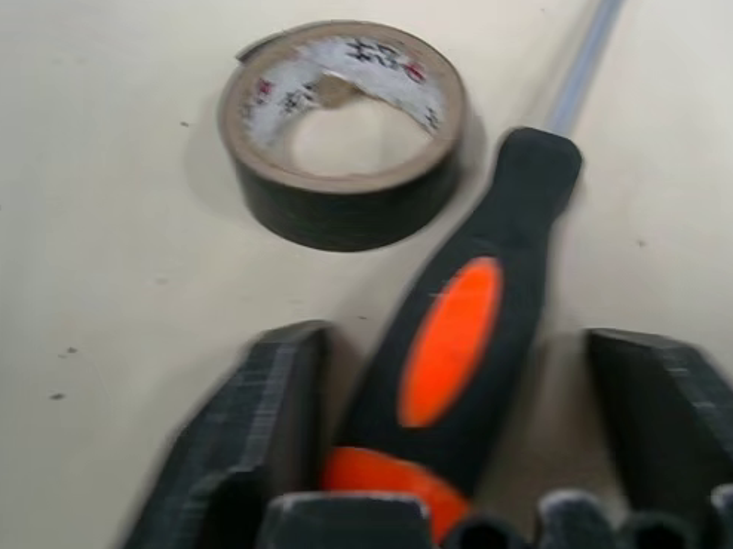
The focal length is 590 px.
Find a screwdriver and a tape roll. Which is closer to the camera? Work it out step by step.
Screwdriver: pixel (463, 346), depth ≈ 9.6 cm
Tape roll: pixel (344, 129), depth ≈ 13.2 cm
Depths: 9.6 < 13.2
Closer: screwdriver
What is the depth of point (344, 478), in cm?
8.8
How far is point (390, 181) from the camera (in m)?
0.104
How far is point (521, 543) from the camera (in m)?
0.061
